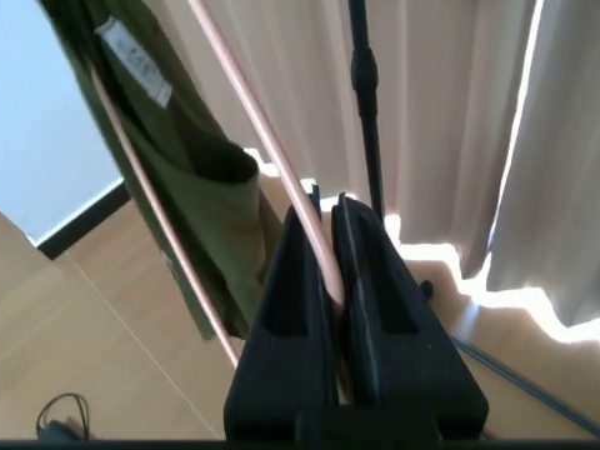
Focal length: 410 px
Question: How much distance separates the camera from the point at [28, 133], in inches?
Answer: 52.2 inches

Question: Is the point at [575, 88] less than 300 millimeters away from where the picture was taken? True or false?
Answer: False

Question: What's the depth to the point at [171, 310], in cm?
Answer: 130.0 centimeters

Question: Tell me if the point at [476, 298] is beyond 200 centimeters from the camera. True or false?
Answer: False

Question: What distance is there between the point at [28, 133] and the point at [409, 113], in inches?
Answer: 48.2 inches

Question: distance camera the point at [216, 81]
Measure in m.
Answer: 1.285 meters

